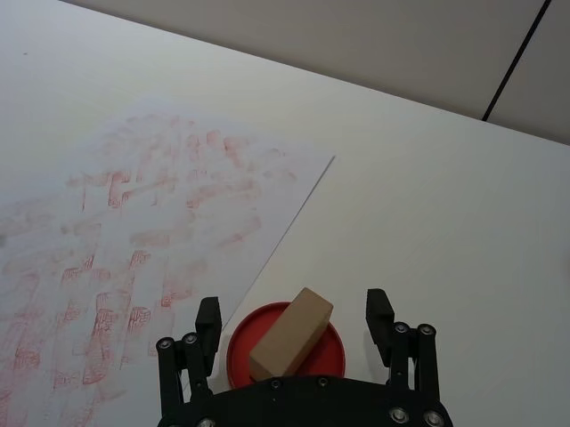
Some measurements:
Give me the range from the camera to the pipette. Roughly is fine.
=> No pipette in view, so I can't say.
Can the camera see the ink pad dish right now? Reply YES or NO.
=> YES
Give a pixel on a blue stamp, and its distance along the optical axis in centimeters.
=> This image doesn't seem to have a blue stamp in it.
